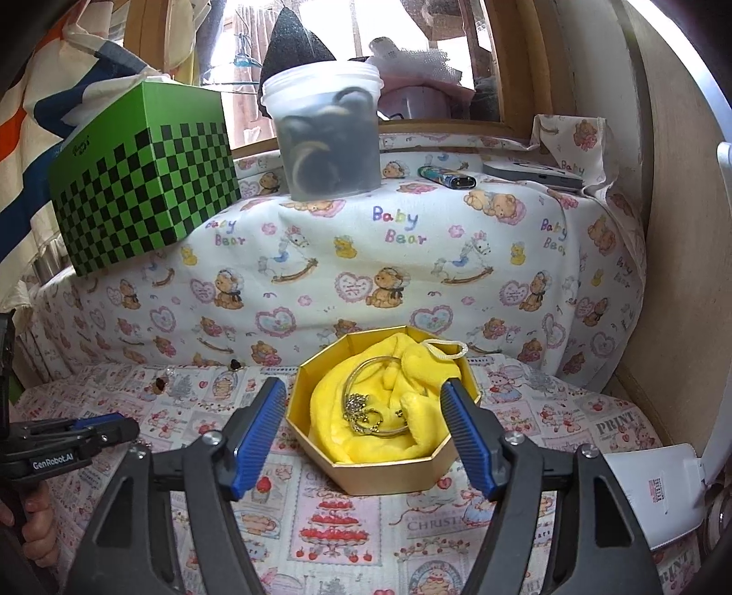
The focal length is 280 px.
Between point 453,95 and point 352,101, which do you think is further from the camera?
point 453,95

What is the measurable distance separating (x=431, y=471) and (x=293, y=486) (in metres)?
0.090

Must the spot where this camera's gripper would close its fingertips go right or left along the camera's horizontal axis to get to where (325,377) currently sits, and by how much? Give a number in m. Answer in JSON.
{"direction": "left", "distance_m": 0.030}

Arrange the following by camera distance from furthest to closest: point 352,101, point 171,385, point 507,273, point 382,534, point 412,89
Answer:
point 412,89, point 171,385, point 507,273, point 352,101, point 382,534

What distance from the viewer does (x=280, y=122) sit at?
0.165 metres

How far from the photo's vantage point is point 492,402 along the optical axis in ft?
0.640

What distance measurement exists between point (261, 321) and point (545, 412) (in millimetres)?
250

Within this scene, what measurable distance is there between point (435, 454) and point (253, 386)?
6.90 inches

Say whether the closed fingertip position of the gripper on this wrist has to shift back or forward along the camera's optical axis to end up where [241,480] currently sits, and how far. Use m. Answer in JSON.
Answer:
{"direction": "back", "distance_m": 0.068}

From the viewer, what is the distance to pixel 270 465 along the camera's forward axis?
6.51 inches

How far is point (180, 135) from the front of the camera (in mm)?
155

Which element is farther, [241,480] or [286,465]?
[286,465]

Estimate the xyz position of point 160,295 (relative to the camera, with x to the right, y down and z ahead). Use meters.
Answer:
(-0.198, -0.013, 0.219)

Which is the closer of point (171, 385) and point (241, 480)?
point (241, 480)

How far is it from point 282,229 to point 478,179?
157mm

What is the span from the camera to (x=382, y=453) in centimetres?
13.4

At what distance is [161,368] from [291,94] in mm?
305

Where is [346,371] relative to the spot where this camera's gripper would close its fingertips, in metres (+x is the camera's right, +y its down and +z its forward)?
(-0.015, 0.011, 0.078)

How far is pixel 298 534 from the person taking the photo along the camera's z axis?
123 millimetres

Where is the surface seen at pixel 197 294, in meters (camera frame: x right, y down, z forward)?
(-0.148, -0.013, 0.217)

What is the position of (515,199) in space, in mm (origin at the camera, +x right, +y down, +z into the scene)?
(109, -78, 170)

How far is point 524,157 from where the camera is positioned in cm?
24.4

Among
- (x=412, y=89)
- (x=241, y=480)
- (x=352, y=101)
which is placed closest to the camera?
(x=241, y=480)

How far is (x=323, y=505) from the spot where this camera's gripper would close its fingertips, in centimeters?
8.9

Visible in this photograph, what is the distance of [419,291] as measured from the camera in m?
0.215

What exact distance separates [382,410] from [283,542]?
0.110 metres

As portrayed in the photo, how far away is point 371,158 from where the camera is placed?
19.1 centimetres
